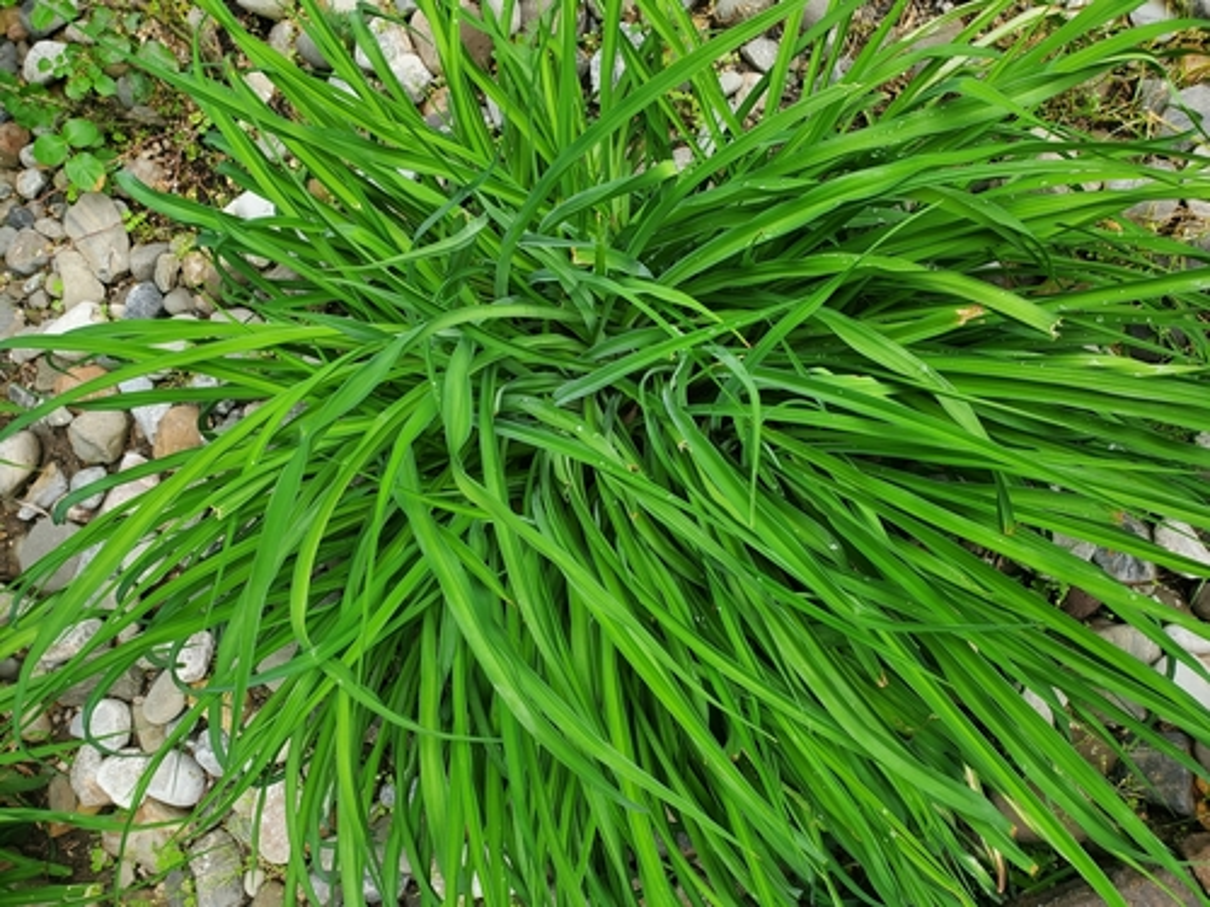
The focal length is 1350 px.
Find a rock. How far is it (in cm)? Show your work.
Location: (160, 784)
Edges: (98, 775), (204, 782)
Size in the image = sqrt((204 - 98)**2 + (782 - 775)**2) = 106 px
True size ~ 5.7 cm
Depth = focal length * true size / size in the image = 1350 * 5.7 / 106 = 72.6 cm
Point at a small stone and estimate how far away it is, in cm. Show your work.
Location: (100, 235)
Edges: (83, 194), (117, 276)
Size in the image = sqrt((117 - 83)**2 + (276 - 194)**2) = 89 px
True size ~ 5.2 cm
Depth = focal length * true size / size in the image = 1350 * 5.2 / 89 = 78.9 cm
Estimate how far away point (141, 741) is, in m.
0.747
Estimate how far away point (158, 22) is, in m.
0.791
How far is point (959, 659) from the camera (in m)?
0.582
